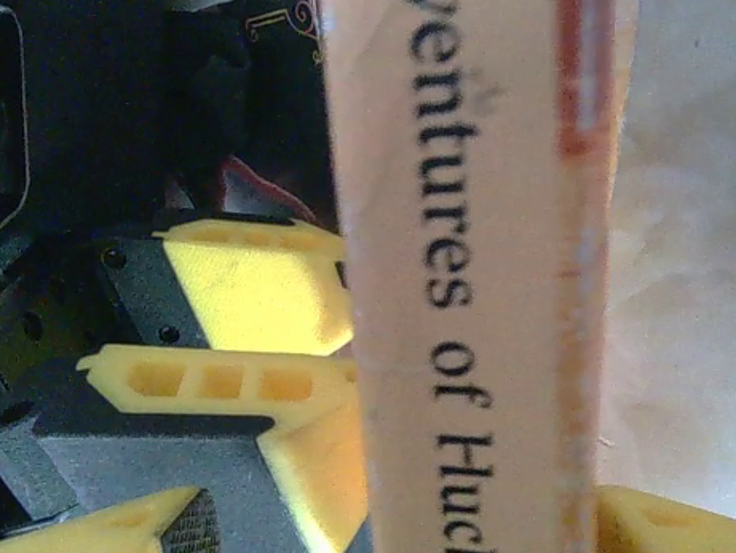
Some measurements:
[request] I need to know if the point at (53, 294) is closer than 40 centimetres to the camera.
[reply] yes
